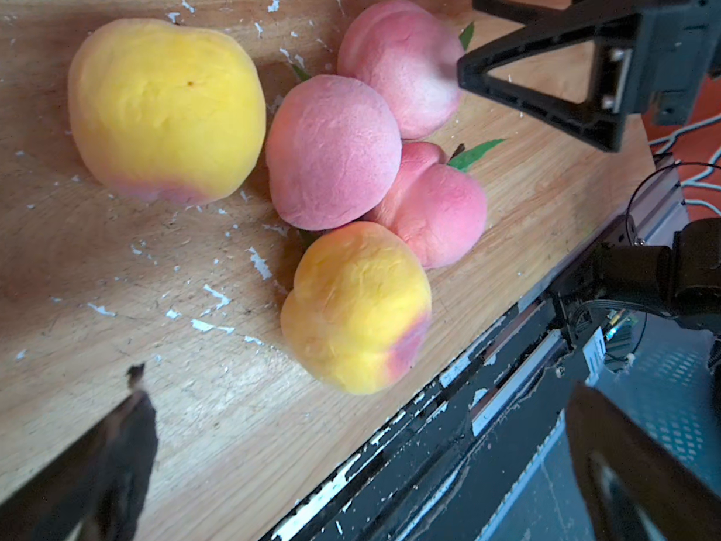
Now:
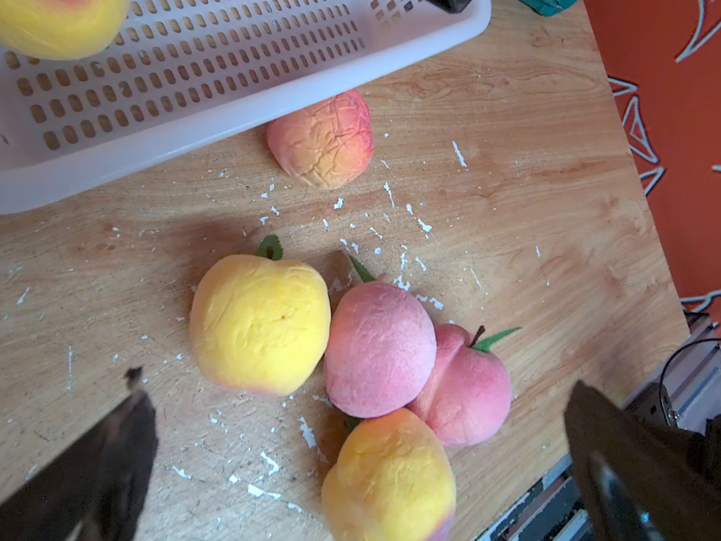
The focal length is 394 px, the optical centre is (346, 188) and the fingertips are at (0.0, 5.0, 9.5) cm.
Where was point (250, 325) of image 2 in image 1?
[143, 91]
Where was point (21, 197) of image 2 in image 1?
out of view
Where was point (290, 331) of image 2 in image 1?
[203, 102]
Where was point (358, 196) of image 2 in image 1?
out of view
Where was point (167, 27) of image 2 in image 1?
out of view
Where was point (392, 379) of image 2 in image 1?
[349, 171]
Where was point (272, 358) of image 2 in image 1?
[182, 137]
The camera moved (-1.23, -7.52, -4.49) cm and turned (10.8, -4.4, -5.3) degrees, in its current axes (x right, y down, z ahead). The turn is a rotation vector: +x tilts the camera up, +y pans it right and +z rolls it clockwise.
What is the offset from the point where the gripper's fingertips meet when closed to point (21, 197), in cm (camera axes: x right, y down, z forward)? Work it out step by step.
Same point in image 1: out of view, so can't triangulate
Depth ≈ 13.4 cm
Right of the camera = (x - centre x) * depth / focal length = (21 - 346) * 13.4 / 394 = -11.1 cm
Down from the camera = (y - centre y) * depth / focal length = (197 - 188) * 13.4 / 394 = 0.3 cm
Offset = (right, down, depth) - fingertips = (-11.1, 0.3, 13.4) - (0.0, 5.0, 9.5) = (-11.1, -4.7, 3.9) cm
If I closed now, would that point be between the fingertips? no
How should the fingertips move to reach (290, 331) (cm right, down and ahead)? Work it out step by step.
Same point in image 1: (203, 102)
Lens distortion: small, but non-square pixels can throw off triangulation
Depth ≈ 20.4 cm
Right of the camera ≈ -2.9 cm
Down from the camera ≈ 7.0 cm
Offset = (right, down, depth) - fingertips = (-2.9, 7.0, 20.4) - (0.0, 5.0, 9.5) = (-2.9, 2.0, 10.9) cm
If I closed now, would that point be between the fingertips? no
